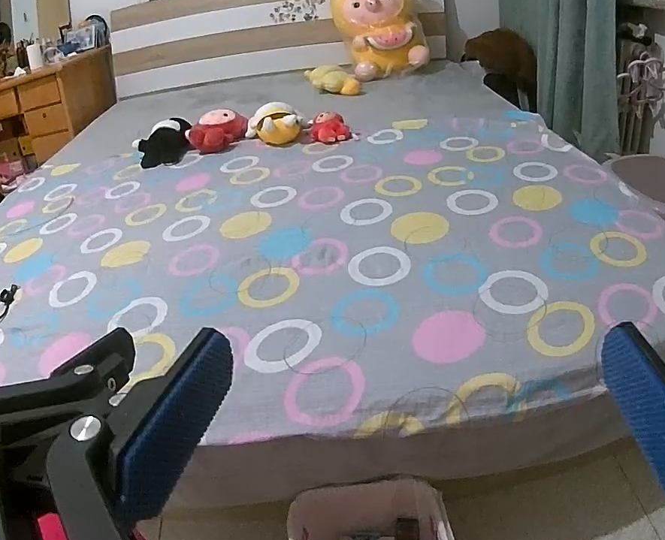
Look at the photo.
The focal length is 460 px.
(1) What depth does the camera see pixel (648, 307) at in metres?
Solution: 0.552 m
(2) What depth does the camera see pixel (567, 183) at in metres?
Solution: 0.890 m
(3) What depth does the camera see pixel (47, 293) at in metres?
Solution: 0.788 m
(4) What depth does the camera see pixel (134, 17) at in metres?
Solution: 1.958 m
